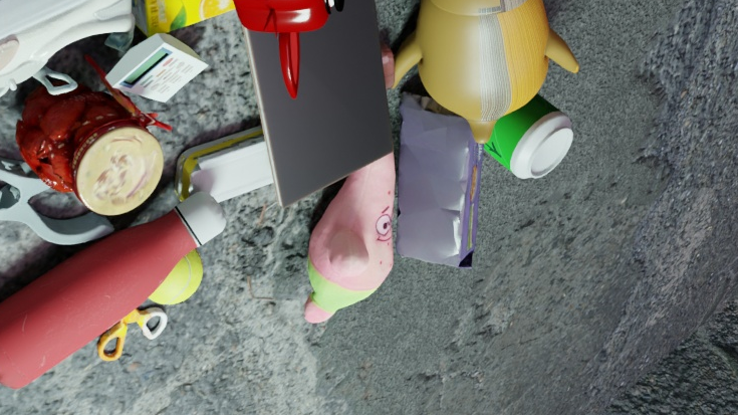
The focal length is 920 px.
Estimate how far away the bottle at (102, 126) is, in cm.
70.1
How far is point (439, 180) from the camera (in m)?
1.01
